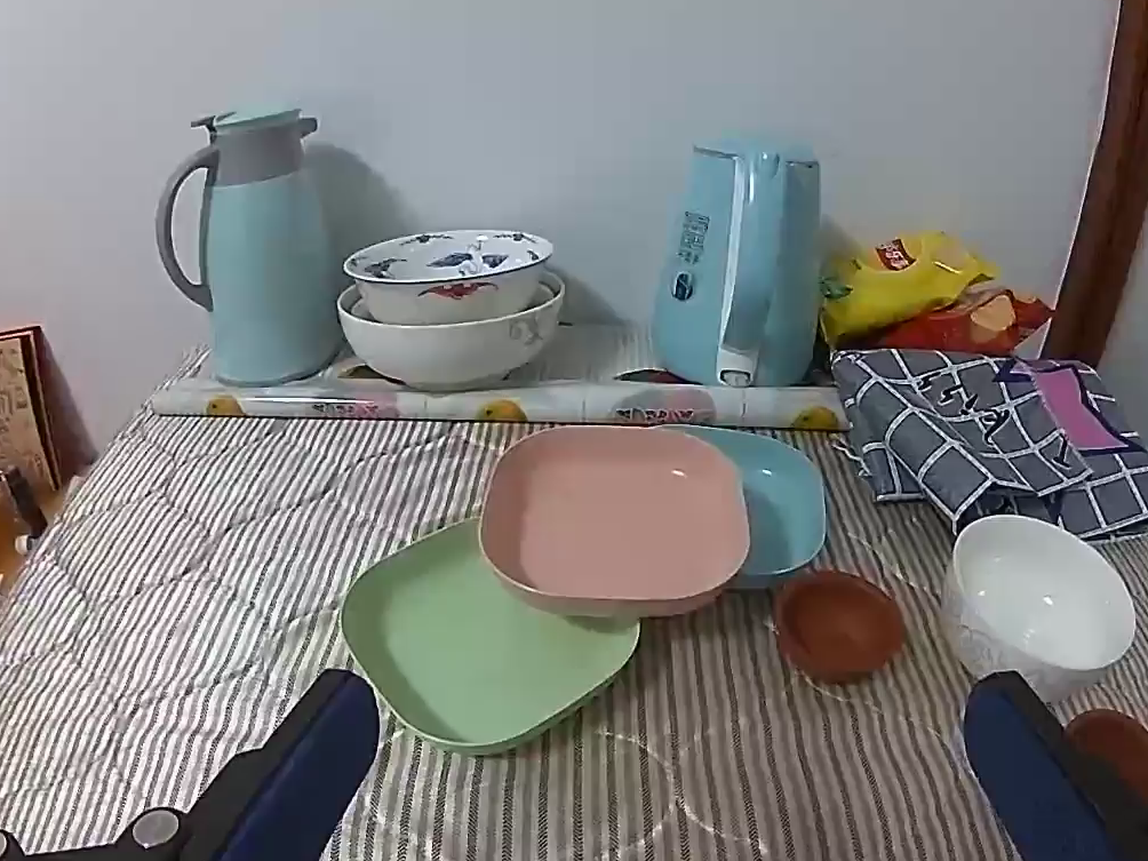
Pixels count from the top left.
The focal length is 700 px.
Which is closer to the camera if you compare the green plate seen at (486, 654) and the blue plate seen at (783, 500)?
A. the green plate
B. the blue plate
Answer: A.
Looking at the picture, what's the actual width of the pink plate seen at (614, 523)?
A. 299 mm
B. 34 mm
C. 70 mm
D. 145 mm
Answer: D.
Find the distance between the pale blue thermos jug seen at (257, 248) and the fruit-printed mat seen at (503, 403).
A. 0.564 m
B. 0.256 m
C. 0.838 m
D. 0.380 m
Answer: B.
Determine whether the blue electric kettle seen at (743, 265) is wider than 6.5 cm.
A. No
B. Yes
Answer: B.
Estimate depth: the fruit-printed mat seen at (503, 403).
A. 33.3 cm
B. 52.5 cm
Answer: B.
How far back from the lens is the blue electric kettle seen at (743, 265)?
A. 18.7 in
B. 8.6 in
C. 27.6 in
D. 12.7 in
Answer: A.
